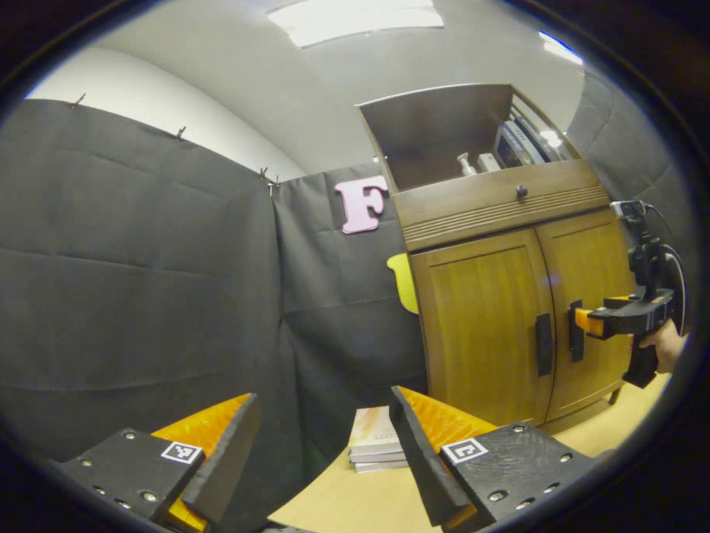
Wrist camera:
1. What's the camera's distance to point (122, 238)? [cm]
40.8 centimetres
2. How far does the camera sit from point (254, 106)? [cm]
117.9 centimetres
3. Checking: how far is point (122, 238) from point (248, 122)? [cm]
137.3 centimetres
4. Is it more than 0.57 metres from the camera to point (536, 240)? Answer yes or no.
no
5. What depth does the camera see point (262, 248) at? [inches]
34.1 inches
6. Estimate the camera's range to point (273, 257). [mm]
887 millimetres
